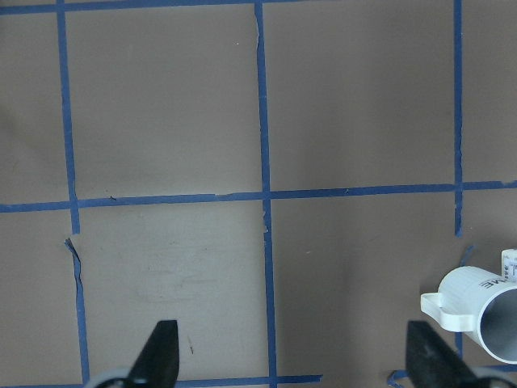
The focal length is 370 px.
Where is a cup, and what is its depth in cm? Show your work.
Location: (474, 301)
Endpoints: (466, 334), (499, 276)
Apparent size = sqrt((499 - 466)^2 + (334 - 276)^2) = 67 px
Actual size: about 7.4 cm
Distance from the camera = focal length * actual size / apparent size = 370 * 7.4 / 67 = 40.9 cm
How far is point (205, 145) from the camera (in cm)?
46.5
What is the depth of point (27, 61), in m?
0.458
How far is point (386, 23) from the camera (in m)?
0.457
